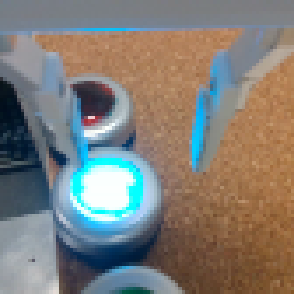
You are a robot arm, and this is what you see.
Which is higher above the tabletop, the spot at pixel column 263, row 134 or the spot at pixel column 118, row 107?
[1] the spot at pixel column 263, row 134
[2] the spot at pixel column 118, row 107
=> [2] the spot at pixel column 118, row 107
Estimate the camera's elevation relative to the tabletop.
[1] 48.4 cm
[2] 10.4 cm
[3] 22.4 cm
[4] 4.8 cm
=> [3] 22.4 cm
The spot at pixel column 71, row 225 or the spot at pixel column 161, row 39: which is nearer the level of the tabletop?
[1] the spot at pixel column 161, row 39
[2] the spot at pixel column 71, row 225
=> [1] the spot at pixel column 161, row 39
